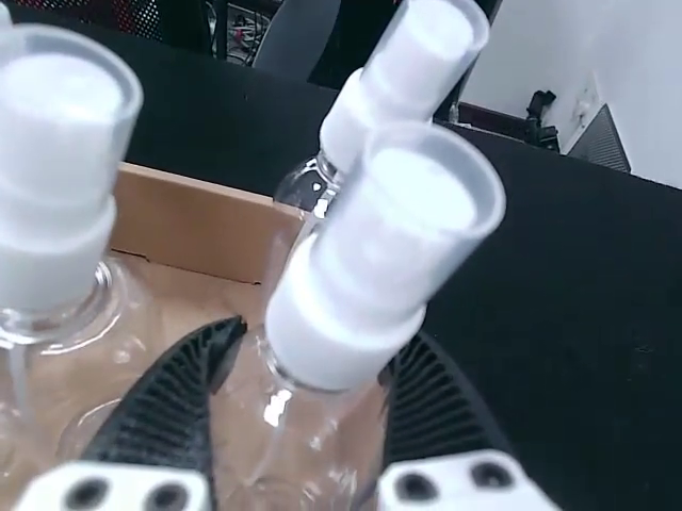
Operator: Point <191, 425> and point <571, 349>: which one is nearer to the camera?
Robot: point <191, 425>
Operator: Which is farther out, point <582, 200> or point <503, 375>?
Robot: point <582, 200>
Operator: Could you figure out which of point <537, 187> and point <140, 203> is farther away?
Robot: point <537, 187>
